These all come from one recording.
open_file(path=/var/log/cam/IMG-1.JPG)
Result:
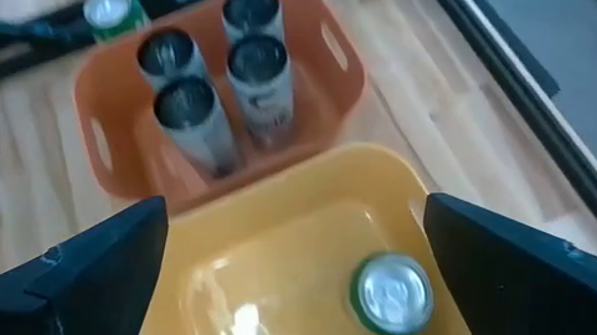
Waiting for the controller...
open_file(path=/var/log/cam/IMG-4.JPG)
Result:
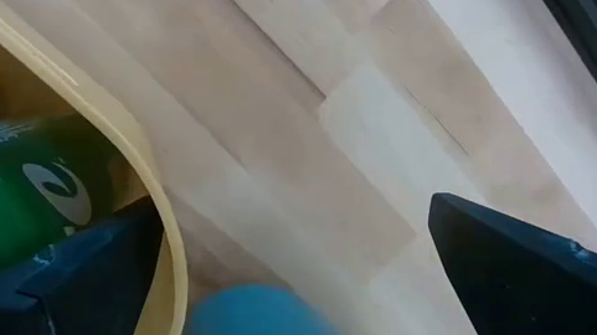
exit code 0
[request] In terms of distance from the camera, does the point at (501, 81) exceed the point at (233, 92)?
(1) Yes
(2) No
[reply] 1
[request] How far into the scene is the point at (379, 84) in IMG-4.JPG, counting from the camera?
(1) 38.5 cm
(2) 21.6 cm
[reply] 2
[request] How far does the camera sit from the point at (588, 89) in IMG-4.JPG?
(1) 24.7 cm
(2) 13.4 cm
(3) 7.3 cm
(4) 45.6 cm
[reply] 1
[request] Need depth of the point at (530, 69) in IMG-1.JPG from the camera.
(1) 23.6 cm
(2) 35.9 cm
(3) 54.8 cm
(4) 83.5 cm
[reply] 4
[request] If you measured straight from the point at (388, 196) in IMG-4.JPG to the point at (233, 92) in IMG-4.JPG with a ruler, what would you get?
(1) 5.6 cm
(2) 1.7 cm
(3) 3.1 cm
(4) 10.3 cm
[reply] 4
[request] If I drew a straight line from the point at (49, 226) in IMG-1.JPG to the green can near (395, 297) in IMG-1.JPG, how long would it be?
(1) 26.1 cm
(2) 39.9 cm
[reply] 2
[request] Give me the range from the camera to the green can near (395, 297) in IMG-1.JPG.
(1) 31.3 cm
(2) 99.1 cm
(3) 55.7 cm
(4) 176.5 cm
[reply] 1
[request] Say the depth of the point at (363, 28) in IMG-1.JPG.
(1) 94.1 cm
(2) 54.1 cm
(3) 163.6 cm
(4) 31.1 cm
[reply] 2
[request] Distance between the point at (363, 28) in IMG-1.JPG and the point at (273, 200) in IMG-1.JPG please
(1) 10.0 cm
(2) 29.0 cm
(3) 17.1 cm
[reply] 2
